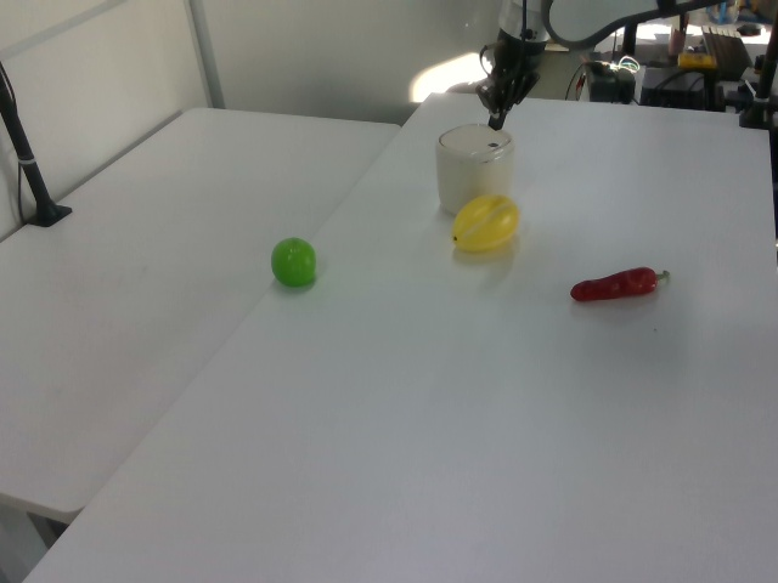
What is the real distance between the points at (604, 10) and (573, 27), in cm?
4.3
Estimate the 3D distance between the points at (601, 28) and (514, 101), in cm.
28.5
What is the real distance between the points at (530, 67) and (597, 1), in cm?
21.7
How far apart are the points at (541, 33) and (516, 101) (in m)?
0.157
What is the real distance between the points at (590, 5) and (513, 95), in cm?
28.3
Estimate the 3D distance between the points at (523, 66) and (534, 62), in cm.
1.9
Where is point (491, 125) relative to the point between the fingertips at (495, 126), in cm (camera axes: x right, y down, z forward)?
-0.8, 0.1, -1.3
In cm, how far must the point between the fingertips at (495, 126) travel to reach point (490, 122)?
1.9
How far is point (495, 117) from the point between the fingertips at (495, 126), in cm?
3.1
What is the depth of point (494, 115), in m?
1.235
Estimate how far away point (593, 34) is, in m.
0.953
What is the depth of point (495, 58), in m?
1.150
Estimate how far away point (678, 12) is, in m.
0.904
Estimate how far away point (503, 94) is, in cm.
118.9
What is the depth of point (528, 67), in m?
1.135
